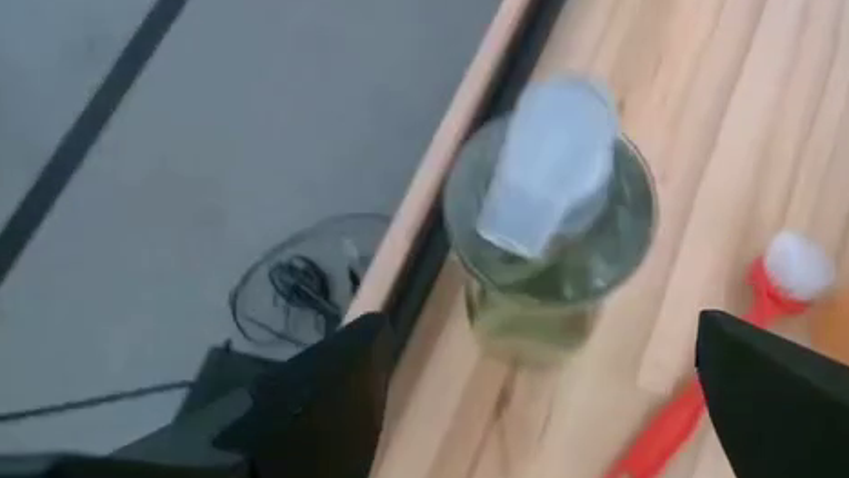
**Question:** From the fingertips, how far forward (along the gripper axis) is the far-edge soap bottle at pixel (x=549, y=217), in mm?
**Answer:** 37 millimetres

